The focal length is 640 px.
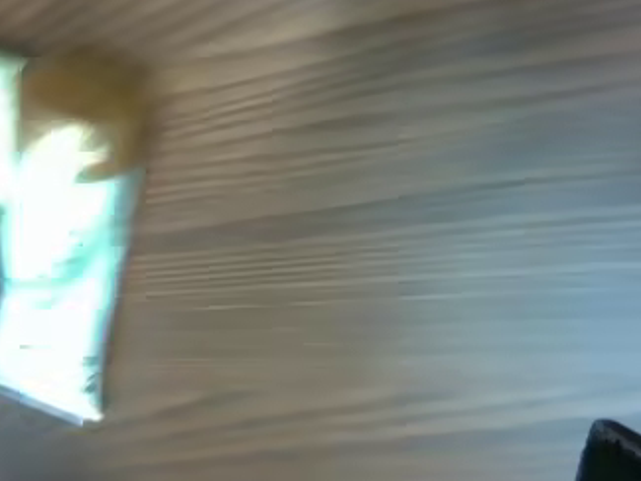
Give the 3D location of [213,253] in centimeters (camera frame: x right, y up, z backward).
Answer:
(-4.7, -0.6, -27.9)

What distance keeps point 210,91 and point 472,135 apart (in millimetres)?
98

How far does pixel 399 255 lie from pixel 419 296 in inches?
0.78

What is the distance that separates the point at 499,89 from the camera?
21.0 centimetres

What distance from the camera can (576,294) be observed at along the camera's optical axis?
0.237 metres

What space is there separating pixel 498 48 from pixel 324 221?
0.299 feet

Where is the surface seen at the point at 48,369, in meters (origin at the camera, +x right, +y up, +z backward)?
(-0.134, -0.064, -0.306)

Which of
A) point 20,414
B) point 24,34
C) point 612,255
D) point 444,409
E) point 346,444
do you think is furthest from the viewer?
point 20,414

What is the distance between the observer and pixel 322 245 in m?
0.260

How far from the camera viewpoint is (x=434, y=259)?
0.813 feet

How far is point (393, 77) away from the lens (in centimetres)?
21.8

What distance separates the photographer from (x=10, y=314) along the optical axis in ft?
0.893

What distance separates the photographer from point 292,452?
32.8cm

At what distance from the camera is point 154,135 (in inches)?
10.15

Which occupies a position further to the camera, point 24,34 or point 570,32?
point 24,34

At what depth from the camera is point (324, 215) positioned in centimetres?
25.3

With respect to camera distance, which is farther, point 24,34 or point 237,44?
point 24,34

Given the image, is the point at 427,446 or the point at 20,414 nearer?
the point at 427,446

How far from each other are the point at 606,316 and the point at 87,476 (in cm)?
32.5

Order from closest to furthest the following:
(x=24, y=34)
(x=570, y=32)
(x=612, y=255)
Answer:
(x=570, y=32) < (x=612, y=255) < (x=24, y=34)

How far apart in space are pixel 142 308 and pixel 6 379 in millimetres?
81

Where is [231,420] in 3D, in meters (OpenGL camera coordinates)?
(-0.046, -0.093, -0.331)

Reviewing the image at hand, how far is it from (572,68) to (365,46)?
0.212ft
